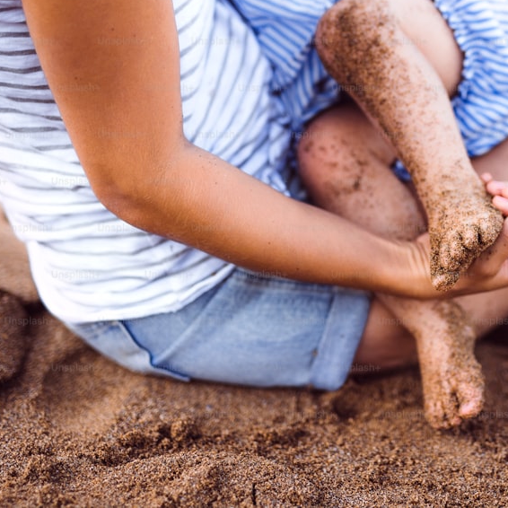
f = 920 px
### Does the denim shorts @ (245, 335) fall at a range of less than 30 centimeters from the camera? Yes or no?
no

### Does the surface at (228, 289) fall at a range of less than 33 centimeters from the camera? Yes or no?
no

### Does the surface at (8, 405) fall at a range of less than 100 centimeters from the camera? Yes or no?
yes

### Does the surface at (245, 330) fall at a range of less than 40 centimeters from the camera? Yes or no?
no

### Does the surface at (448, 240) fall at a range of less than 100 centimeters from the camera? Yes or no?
yes

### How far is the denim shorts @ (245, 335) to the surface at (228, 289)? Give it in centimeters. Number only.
3.7

